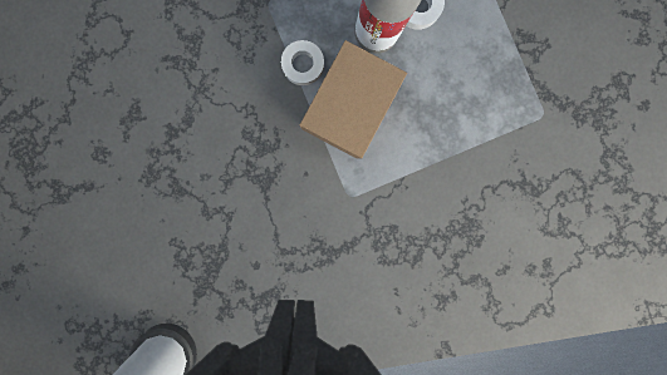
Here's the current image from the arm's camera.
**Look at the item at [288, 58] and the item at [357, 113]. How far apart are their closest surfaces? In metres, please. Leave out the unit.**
0.013

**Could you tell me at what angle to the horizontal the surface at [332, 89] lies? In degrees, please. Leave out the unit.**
0

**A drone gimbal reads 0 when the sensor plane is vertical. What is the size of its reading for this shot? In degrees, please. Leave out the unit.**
86

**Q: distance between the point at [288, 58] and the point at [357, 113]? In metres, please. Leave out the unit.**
0.138

